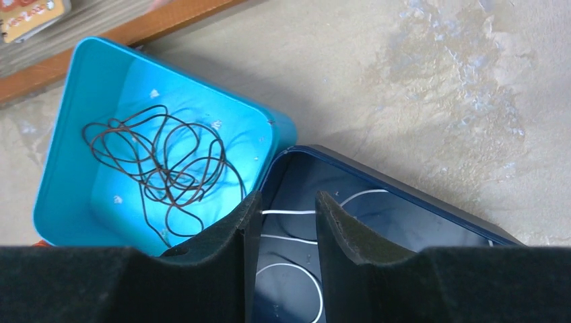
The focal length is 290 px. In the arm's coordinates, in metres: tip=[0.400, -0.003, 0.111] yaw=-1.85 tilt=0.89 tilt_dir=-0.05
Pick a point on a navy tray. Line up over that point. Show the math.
Navy tray: pixel (417, 223)
Where the gripper would land: (321, 180)
Offset right in the image ≈ 0.076 m
Offset up in the image ≈ -0.032 m
Image right, in the arm's axes = (cos(yaw), sin(yaw)) = (cos(-1.85), sin(-1.85)) = (-0.276, -0.961)
Image up, in the arm's axes = (-sin(yaw), cos(yaw)) = (0.961, -0.276)
Move = offset right * image right + offset up * image up = 0.076 * (-0.276, -0.961) + (-0.032) * (0.961, -0.276) = (-0.052, -0.064) m
New position = tip + move = (0.400, -0.003) + (-0.052, -0.064) = (0.348, -0.067) m
Distance to move = sqrt((-0.052)^2 + (-0.064)^2) = 0.082 m
Lined up already (within 0.02 m)? 0.082 >= 0.02, so no
